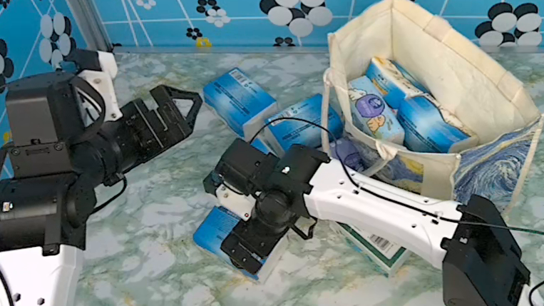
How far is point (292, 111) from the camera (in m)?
1.031
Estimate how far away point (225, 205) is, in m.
0.798
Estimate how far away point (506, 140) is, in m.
0.733
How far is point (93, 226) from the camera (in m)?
0.961
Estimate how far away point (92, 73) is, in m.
0.589
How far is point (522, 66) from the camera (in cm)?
120.2
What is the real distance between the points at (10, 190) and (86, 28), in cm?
83.3
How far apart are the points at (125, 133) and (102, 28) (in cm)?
73.0
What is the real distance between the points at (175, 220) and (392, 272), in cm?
40.1
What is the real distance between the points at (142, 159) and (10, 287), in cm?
20.3
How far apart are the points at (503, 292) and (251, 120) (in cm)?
58.8
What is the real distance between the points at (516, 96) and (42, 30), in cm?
87.9
